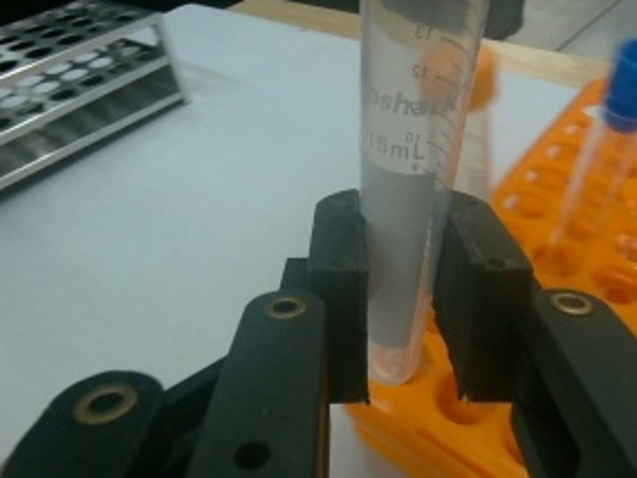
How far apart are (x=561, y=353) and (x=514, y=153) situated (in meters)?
0.269

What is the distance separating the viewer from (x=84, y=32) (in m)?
0.359

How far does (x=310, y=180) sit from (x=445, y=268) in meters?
0.231

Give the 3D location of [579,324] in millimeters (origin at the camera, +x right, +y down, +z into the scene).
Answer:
(37, 12, 66)

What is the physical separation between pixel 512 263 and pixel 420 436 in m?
0.081

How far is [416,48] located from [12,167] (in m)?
0.355

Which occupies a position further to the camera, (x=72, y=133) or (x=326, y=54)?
(x=326, y=54)

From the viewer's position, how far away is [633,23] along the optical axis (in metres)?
1.974

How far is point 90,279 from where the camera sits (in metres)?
0.278

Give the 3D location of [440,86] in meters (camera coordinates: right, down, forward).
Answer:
(0.016, -0.020, 0.064)

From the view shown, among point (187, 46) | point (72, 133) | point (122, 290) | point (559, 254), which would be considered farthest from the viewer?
point (187, 46)

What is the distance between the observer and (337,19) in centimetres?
58.1

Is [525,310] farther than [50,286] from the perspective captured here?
No

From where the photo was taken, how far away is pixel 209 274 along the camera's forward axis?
26.7 centimetres

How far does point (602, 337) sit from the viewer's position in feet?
0.208

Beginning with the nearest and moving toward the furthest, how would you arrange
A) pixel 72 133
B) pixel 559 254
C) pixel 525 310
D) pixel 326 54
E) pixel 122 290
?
pixel 525 310 < pixel 559 254 < pixel 122 290 < pixel 72 133 < pixel 326 54

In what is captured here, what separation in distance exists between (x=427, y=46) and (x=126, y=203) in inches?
11.75

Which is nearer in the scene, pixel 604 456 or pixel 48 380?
pixel 604 456

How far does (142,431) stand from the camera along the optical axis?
0.056 m

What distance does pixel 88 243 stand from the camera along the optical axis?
0.989 ft

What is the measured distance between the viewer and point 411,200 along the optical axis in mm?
79

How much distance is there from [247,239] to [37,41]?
0.219 meters

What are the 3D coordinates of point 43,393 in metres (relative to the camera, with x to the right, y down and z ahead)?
(-0.121, 0.069, 0.228)
